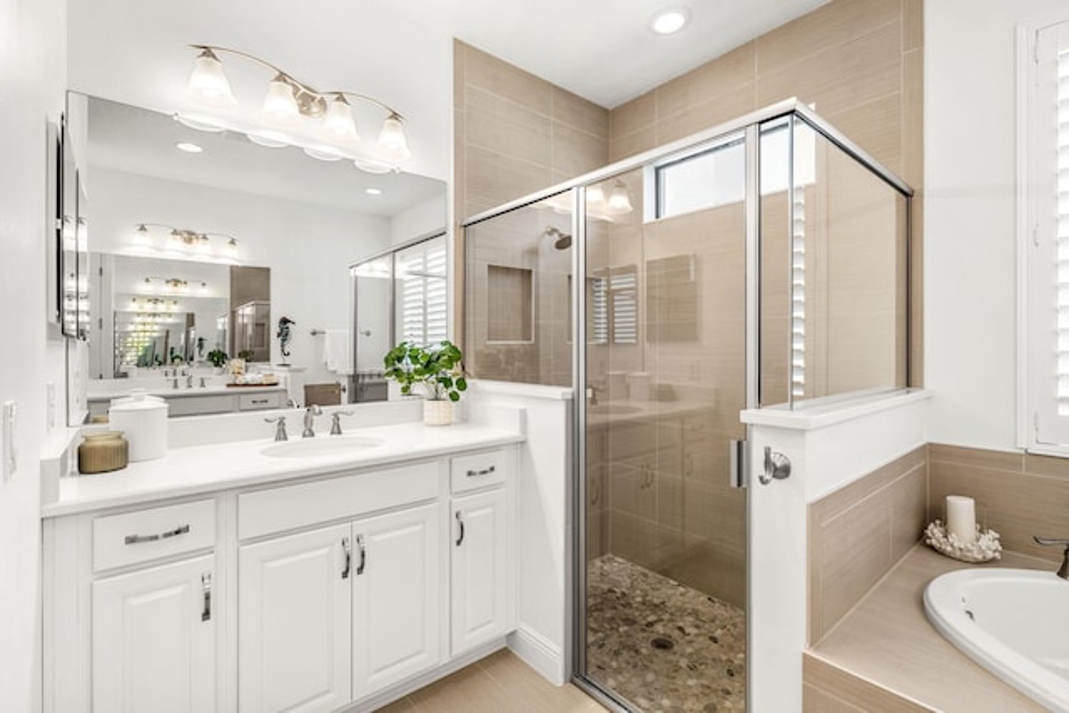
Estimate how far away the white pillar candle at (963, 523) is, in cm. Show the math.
Opposite edges: (961, 496), (962, 545)
Actual size ≈ 17.9 cm
Apparent size = √((962 - 961)² + (545 - 496)²) = 49 px
Focal length ≈ 510 px
Depth = focal length × actual size / apparent size = 510 × 17.9 / 49 = 186.3 cm
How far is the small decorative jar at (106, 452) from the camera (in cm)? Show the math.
Opposite edges: (77, 452), (128, 452)
Actual size ≈ 14.8 cm
Apparent size = 128 - 77 = 51 px
Depth = focal length × actual size / apparent size = 510 × 14.8 / 51 = 148.0 cm
